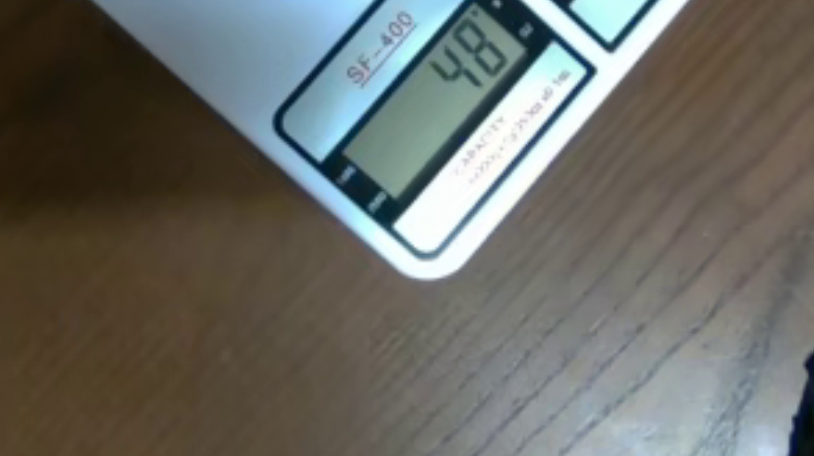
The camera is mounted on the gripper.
Prompt: Guess the length of the display near (x=470, y=62).
Response: I'd guess 0.052 meters.

Prompt: open gripper how much for the display near (x=470, y=62)?
Response: 0.019 meters, roughly.

Prompt: Estimate the distance that separates the display near (x=470, y=62) and the white scale near (x=409, y=45).
Response: Just about 0.017 meters.

Prompt: Could you estimate how far the white scale near (x=409, y=45) is from the camera?
Response: About 0.237 meters.

Prompt: i need the depth for the display near (x=470, y=62)
Response: Looks like 0.238 meters.

